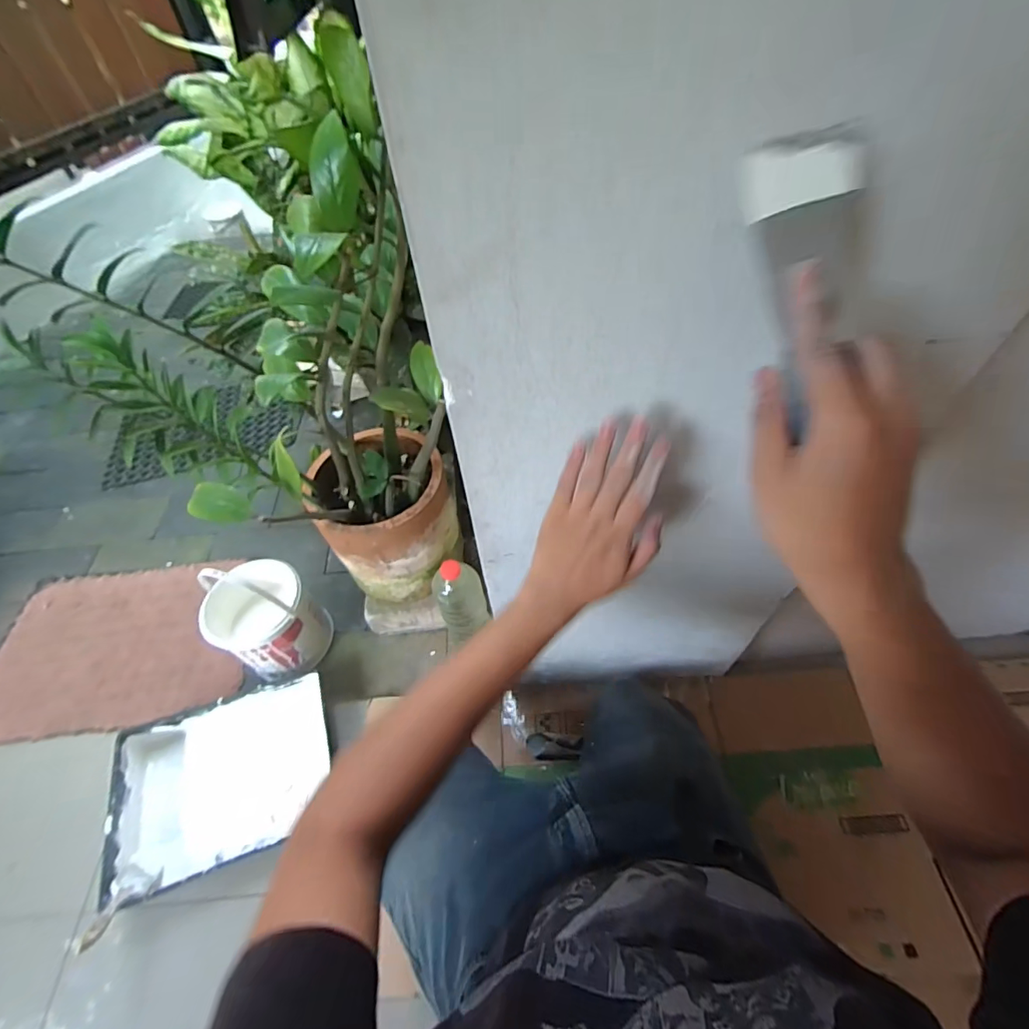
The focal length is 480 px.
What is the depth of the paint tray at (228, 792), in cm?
88.4
